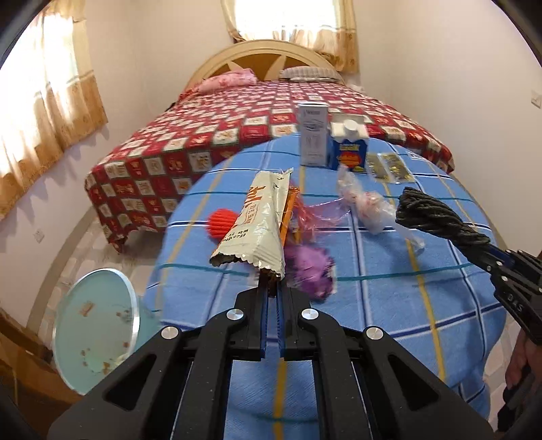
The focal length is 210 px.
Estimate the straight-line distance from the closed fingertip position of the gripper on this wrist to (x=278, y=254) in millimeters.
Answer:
33

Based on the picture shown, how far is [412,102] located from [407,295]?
2393 millimetres

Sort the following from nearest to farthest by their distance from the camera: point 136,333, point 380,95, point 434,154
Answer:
point 136,333 → point 434,154 → point 380,95

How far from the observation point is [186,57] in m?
1.820

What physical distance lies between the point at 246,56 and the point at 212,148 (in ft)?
6.778

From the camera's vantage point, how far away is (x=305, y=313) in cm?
7.5

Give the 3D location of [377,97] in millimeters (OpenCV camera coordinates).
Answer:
(1366, -1606, 2080)

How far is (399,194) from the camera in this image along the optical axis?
322mm

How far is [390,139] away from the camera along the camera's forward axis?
575 millimetres

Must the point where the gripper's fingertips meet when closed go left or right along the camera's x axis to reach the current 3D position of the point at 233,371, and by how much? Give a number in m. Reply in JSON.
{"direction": "left", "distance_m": 0.033}

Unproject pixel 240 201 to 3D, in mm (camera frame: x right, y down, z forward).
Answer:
(-51, -34, 336)

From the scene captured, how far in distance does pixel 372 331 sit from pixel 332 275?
170 millimetres

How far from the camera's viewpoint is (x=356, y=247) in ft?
0.833

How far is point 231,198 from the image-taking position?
1.126 ft

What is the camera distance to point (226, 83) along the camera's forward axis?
1.697 meters

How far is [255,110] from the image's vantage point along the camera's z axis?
83.2 cm

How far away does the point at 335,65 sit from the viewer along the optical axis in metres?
1.880

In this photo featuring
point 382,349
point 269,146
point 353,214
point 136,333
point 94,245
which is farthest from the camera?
point 94,245

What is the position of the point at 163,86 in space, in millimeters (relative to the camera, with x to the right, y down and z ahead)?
(-1419, -1788, 2051)

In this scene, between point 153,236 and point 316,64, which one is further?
point 316,64

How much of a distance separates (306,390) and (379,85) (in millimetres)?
2951

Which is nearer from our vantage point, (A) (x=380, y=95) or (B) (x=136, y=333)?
(B) (x=136, y=333)

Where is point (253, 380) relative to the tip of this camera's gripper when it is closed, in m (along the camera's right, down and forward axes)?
(-0.015, 0.102, 0.012)

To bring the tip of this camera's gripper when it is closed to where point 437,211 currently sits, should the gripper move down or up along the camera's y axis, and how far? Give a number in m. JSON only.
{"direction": "up", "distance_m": 0.046}

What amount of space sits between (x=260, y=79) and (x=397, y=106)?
1695 millimetres

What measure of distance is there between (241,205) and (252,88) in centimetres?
175.5

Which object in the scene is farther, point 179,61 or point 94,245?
point 179,61
